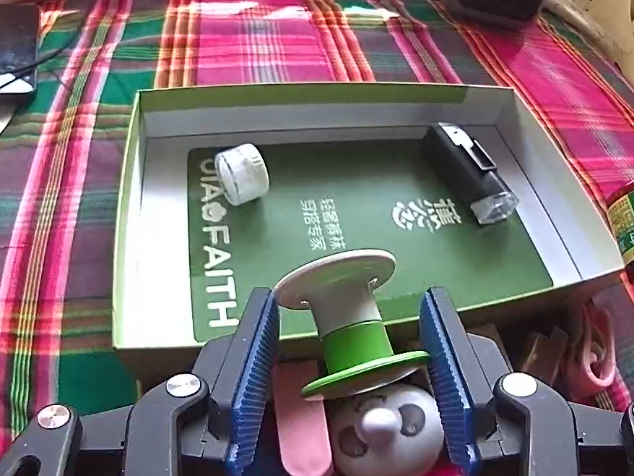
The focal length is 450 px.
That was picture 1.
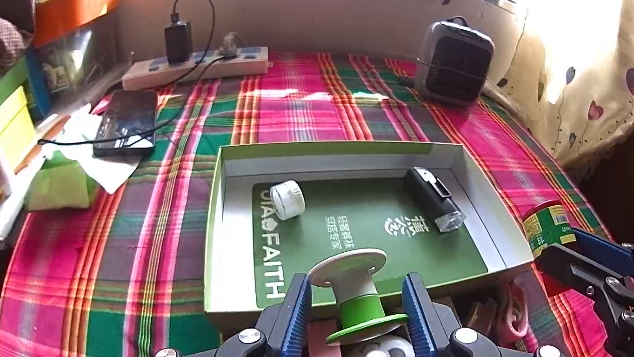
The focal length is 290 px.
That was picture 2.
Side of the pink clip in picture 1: right.
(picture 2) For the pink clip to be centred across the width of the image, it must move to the left.
